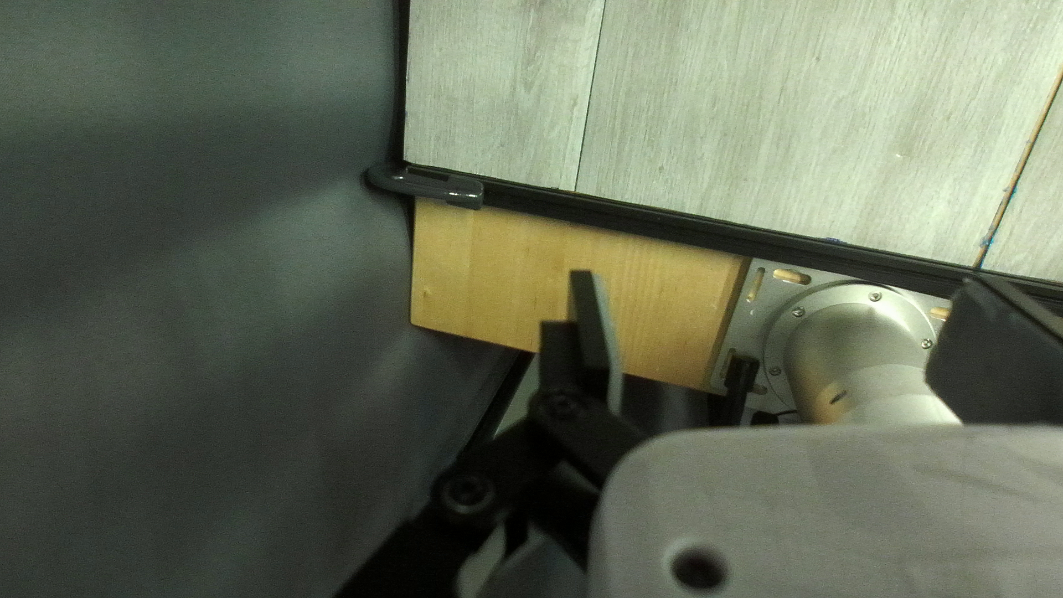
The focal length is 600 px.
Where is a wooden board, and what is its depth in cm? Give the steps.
Position in the image: (496, 256)
Edge pixels: (414, 256), (726, 324)
Apparent span = √((726 - 414)² + (324 - 256)²) = 319 px
Real span ≈ 28.9 cm
Distance = focal length · real span / apparent span = 600 · 28.9 / 319 = 54.4 cm
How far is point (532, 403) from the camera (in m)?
0.107
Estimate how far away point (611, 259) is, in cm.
51.7
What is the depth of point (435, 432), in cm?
68.0
